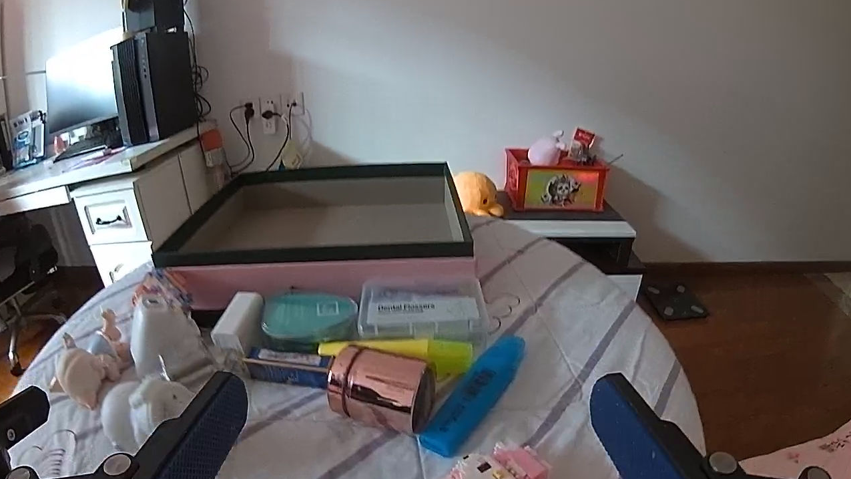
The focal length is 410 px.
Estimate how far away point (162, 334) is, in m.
0.25
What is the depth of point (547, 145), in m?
1.28
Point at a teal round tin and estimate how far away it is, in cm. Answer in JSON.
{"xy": [307, 318], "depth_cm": 28.5}
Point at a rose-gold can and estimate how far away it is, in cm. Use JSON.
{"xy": [380, 395], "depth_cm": 21.3}
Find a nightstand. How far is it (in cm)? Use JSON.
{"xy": [577, 221], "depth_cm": 124.7}
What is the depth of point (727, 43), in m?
1.17
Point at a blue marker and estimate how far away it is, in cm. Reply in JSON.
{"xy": [474, 405], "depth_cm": 22.8}
